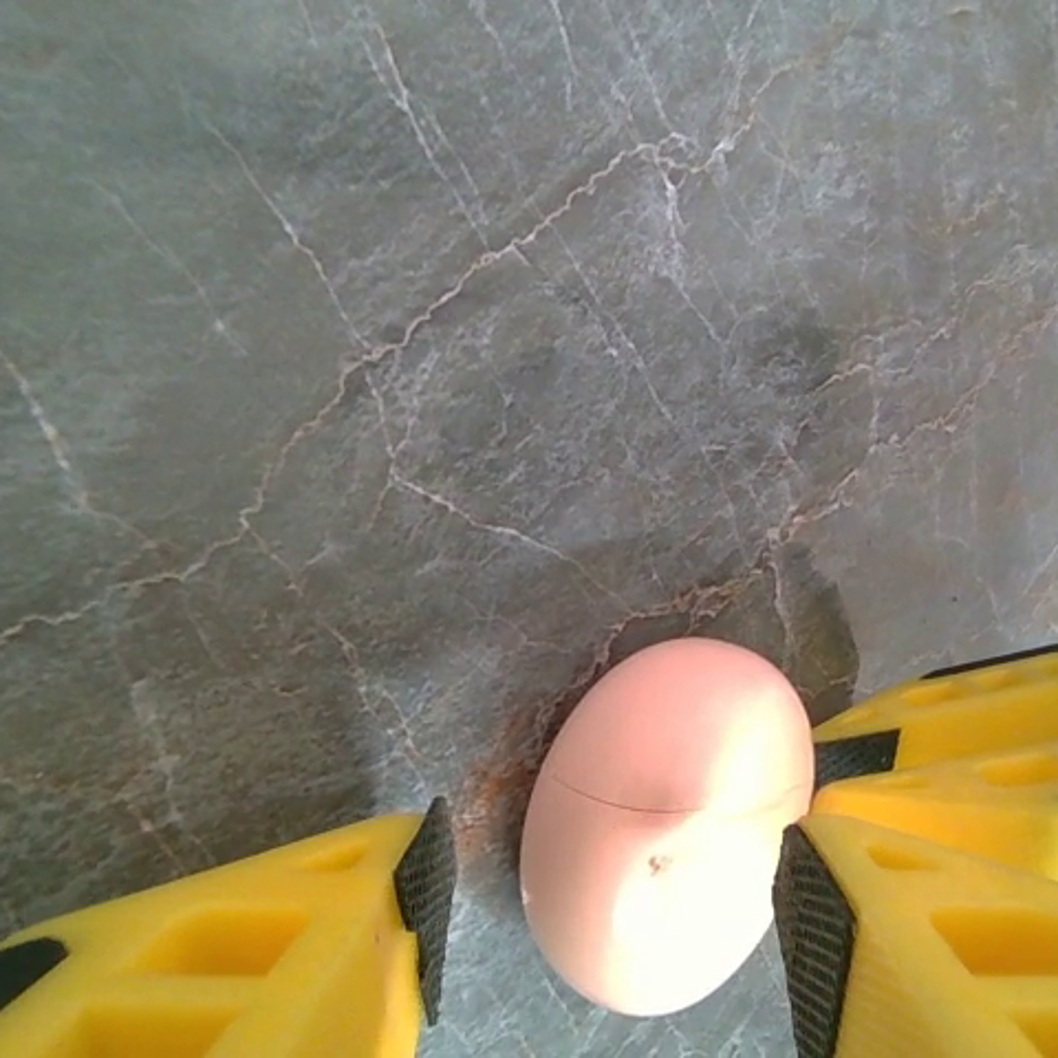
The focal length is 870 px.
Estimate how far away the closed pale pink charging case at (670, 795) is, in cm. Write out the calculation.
Real size ~ 4.8 cm
Opposite edges: (604, 1008), (719, 642)
Apparent size = sqrt((719 - 604)**2 + (1008 - 642)**2) = 384 px
Distance from the camera = focal length * real size / apparent size = 870 * 4.8 / 384 = 10.9 cm
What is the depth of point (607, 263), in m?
0.11
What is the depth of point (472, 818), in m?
0.11
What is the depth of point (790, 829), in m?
0.09
